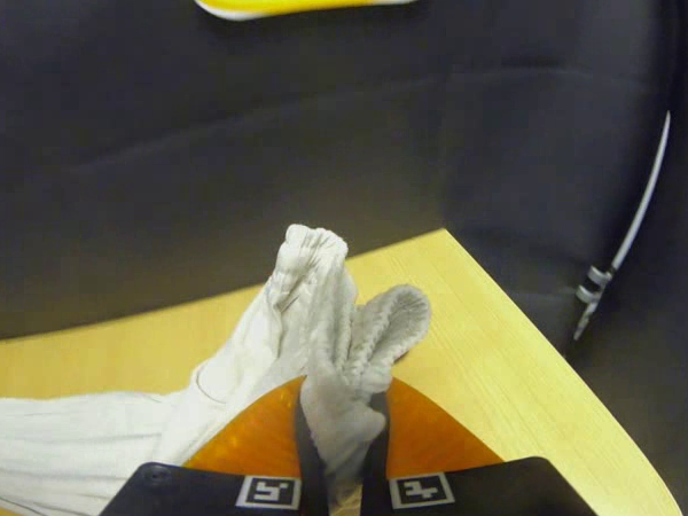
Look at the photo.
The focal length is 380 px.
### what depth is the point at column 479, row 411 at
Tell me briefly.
It's 10.0 in away.

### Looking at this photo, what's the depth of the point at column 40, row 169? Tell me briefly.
I'd estimate 8.4 in.

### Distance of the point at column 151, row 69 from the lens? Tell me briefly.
The depth is 7.5 in.

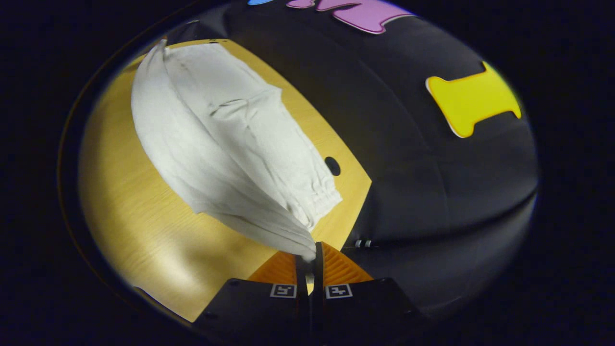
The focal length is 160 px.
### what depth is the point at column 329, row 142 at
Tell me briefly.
It's 16.7 in away.

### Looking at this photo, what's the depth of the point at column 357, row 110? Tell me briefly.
I'd estimate 14.2 in.

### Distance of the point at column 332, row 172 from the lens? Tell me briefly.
The depth is 14.3 in.

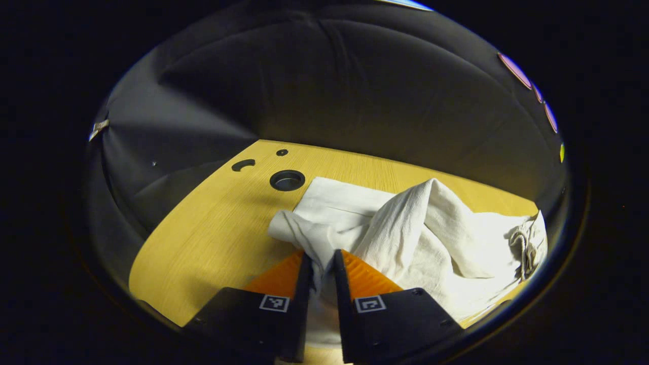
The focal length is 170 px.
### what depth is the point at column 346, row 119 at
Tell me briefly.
It's 9.5 in away.

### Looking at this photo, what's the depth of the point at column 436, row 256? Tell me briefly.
I'd estimate 4.7 in.

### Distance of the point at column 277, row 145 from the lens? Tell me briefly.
The depth is 12.6 in.

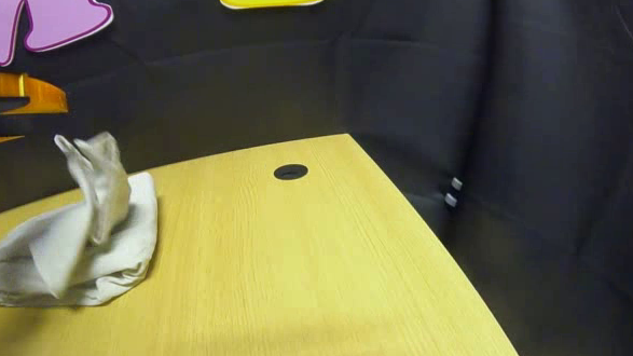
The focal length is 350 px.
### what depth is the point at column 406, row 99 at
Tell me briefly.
It's 24.7 in away.

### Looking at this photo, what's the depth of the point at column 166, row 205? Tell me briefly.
I'd estimate 20.0 in.

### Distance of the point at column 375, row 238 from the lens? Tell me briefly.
The depth is 15.4 in.

